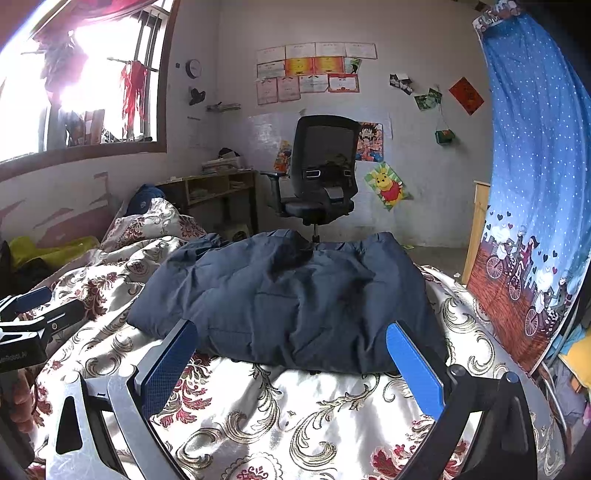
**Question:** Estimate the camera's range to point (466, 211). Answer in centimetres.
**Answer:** 168.2

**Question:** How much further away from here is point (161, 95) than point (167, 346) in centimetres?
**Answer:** 100.2

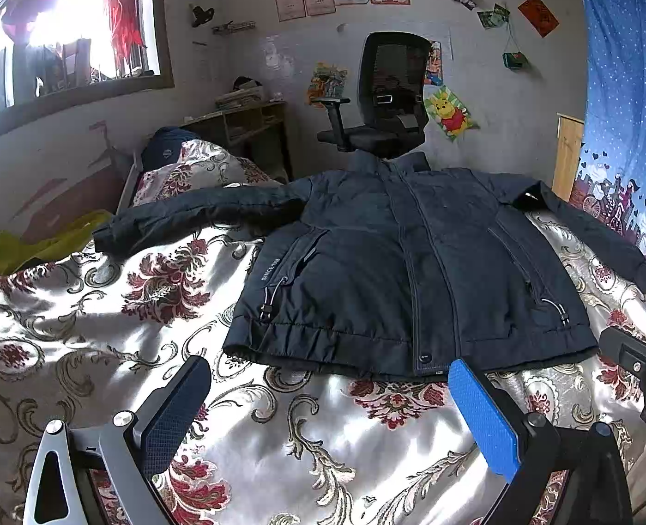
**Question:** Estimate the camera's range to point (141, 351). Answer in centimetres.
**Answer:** 29.3

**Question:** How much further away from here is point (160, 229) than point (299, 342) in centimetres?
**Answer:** 14.8

